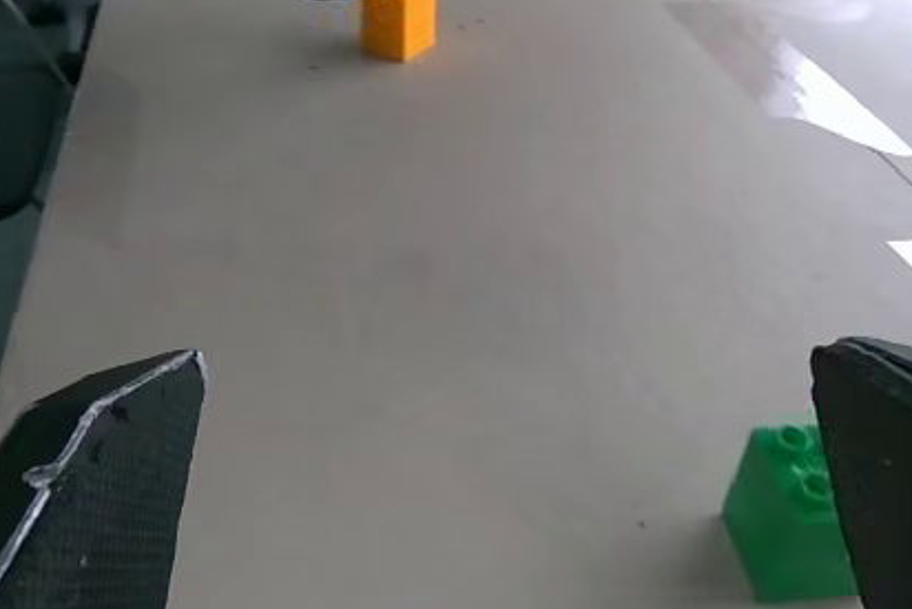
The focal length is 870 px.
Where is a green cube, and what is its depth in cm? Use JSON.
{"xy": [789, 512], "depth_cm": 20.8}
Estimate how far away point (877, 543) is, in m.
0.08
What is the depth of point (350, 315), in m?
0.32
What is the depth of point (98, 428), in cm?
7.4
